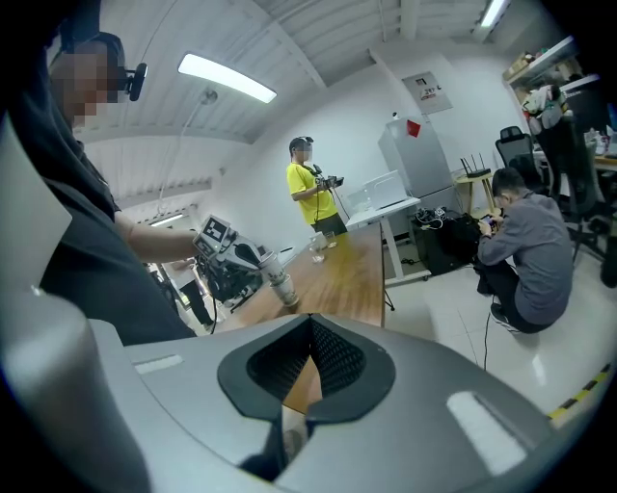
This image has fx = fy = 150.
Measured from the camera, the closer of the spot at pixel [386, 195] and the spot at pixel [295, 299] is the spot at pixel [295, 299].
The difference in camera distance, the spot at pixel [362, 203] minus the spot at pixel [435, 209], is forty-nine centimetres.
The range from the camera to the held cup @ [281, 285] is forty-three centimetres.
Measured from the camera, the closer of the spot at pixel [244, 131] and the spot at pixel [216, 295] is the spot at pixel [216, 295].
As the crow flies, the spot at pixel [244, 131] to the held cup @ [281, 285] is three hundred twelve centimetres.
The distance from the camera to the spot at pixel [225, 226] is thirty-five centimetres.
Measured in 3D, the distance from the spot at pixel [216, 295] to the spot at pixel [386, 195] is two hundred fifty-two centimetres.
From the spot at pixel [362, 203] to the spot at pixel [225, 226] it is one hundred forty-nine centimetres.
